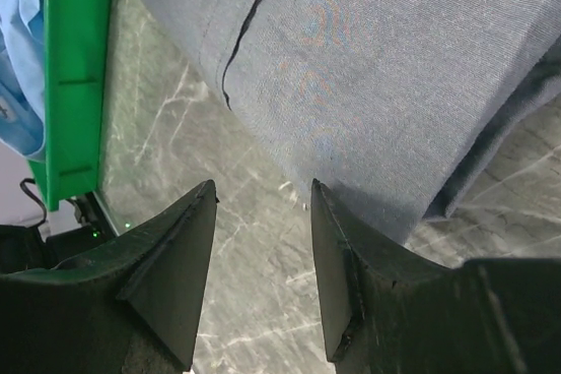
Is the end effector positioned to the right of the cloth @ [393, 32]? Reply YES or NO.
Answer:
NO
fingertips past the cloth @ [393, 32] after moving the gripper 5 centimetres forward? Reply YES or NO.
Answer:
YES
